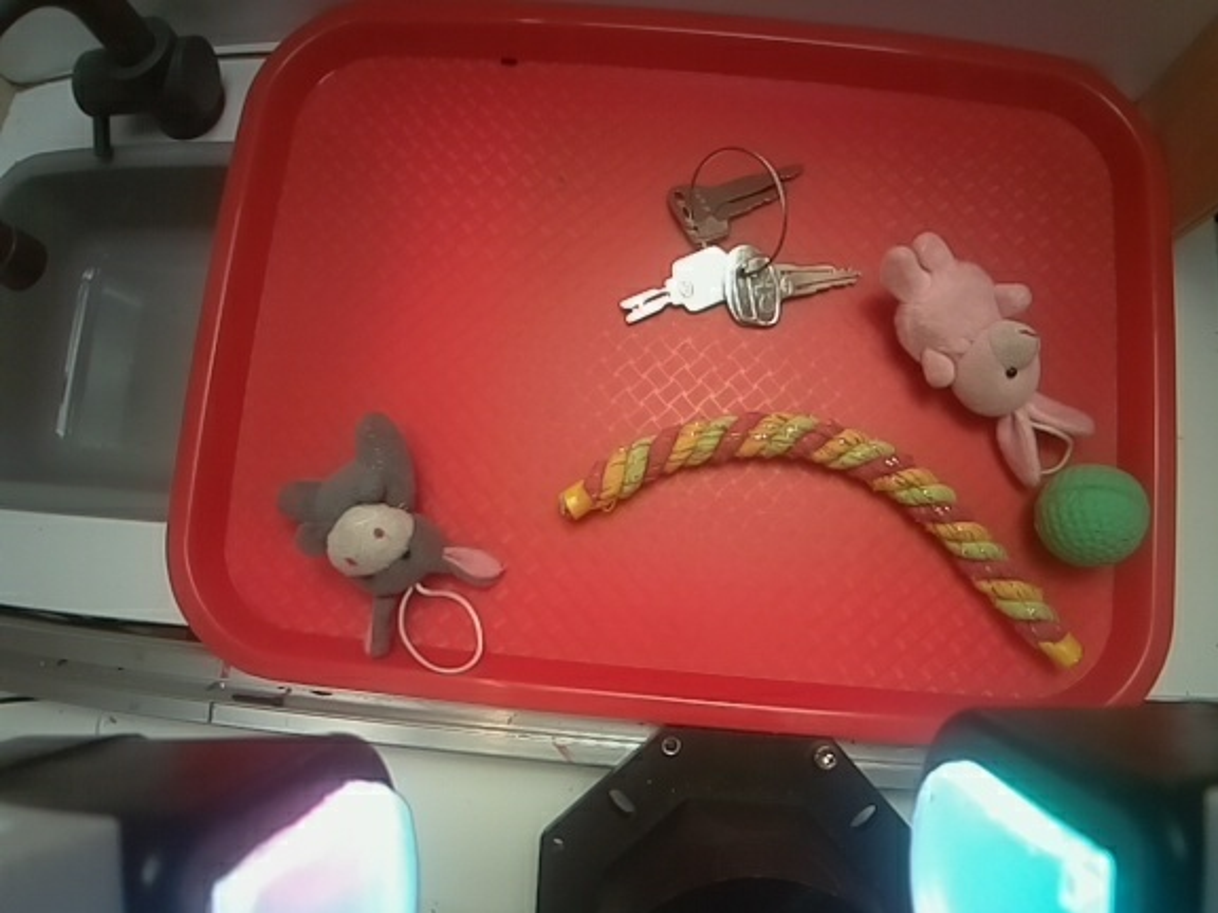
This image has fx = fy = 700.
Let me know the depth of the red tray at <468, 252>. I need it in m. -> Close to 0.30 m.
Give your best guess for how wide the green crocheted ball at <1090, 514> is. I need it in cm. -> Approximately 4 cm.
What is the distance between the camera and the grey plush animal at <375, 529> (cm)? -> 26 cm from the camera.
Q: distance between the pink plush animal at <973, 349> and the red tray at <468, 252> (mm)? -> That's roughly 214 mm.
